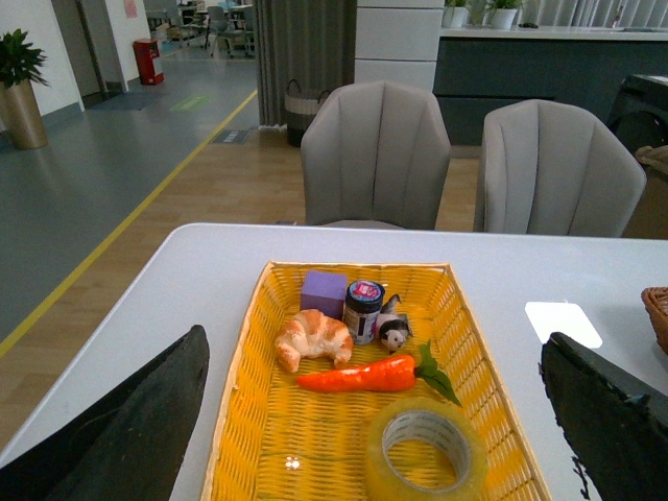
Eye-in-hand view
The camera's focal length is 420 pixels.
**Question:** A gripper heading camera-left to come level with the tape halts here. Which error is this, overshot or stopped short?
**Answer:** overshot

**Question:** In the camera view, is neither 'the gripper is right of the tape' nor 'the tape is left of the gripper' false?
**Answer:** no

